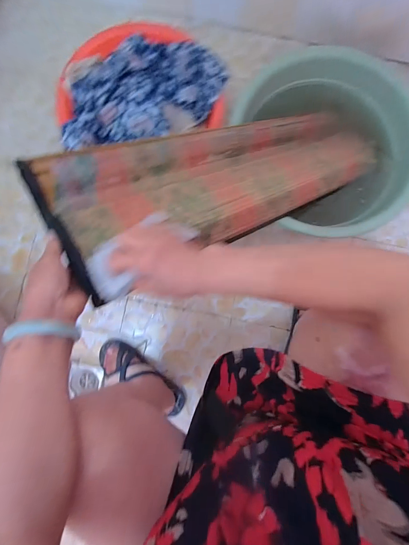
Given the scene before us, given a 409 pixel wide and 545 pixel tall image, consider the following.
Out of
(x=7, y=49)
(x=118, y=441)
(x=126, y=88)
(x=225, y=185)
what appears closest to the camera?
(x=118, y=441)

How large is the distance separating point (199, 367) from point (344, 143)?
0.685m

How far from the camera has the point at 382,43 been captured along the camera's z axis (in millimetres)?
734

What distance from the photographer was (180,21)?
79.1 cm

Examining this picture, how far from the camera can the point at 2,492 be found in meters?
0.212

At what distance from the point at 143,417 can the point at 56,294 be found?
0.602 feet

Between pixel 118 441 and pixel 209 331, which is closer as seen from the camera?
pixel 118 441

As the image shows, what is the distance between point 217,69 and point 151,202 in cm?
43.6

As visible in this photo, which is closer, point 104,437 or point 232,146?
point 104,437

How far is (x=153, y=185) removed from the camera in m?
0.469

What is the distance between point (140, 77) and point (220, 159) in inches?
12.92

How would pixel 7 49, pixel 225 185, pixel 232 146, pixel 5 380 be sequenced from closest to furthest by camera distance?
pixel 5 380 < pixel 225 185 < pixel 232 146 < pixel 7 49

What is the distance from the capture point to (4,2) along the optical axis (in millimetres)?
754

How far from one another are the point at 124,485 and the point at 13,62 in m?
1.115

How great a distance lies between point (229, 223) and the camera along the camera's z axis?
1.556ft

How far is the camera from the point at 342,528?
6.53 inches

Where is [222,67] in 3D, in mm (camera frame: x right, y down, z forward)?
(43, -488, 636)

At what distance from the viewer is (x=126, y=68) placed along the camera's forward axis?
2.103 feet

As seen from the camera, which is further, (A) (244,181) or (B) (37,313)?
(A) (244,181)

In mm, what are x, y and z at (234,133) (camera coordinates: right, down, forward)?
(63, -286, 552)

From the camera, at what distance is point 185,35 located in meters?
0.708

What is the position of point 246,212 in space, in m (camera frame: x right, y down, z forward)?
(0.076, -0.110, 0.488)

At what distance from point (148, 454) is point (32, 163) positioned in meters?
0.419
